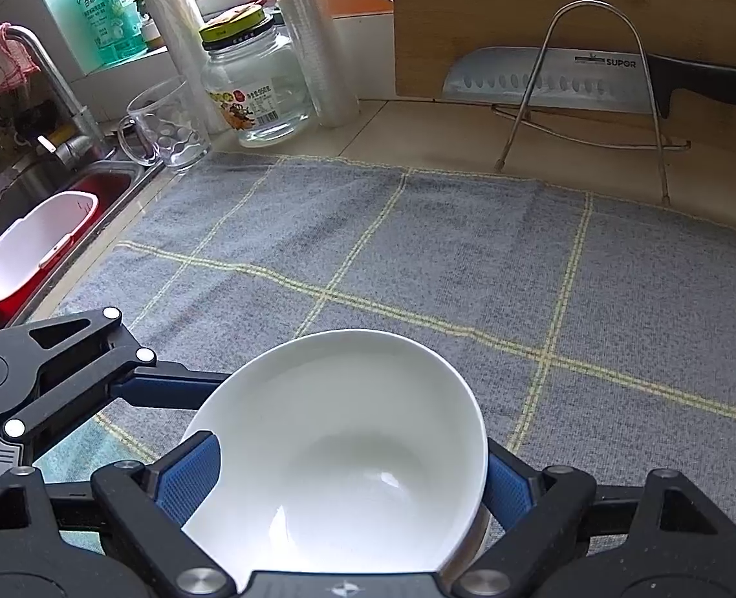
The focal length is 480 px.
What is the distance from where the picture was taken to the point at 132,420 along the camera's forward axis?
0.976 feet

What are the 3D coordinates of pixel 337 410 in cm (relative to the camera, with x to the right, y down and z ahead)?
(-1.1, 4.0, 17.1)

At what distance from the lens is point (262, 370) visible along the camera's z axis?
0.551 feet

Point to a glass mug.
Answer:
[163, 125]

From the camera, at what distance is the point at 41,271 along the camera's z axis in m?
0.471

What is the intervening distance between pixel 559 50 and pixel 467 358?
0.781 ft

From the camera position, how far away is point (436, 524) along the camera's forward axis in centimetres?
12.6

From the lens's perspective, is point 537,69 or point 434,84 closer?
point 537,69

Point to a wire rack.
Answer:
(607, 74)

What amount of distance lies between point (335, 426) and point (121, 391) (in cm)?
8.2

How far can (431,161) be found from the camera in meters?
0.418

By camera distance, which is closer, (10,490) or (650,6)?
(10,490)

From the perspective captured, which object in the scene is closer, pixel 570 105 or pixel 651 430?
pixel 651 430

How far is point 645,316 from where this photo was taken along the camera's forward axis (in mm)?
265

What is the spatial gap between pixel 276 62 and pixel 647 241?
0.392m

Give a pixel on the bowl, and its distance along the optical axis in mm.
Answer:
[347,443], 168 mm

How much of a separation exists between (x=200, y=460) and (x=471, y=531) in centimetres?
7.4

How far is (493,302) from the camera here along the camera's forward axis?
299 mm

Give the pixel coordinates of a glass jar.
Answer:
(258,81)

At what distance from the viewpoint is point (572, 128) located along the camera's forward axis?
406 millimetres

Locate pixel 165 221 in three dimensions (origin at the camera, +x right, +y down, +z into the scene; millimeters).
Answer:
(-204, -81, 457)
